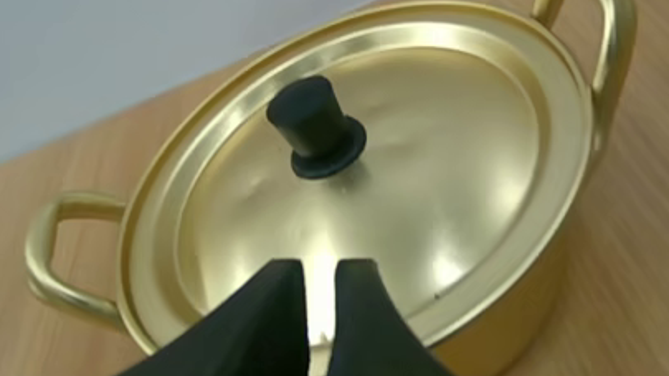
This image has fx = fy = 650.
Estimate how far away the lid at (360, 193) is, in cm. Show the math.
True span ~ 15.9 cm
Edges: (123, 312), (584, 82)
Span in the image = sqrt((584 - 123)**2 + (312 - 82)**2) = 515 px
Depth = focal length * true span / span in the image = 650 * 15.9 / 515 = 20.1 cm
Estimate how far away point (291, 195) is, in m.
0.21
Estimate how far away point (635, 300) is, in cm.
22.0
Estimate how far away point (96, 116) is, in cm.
45.6
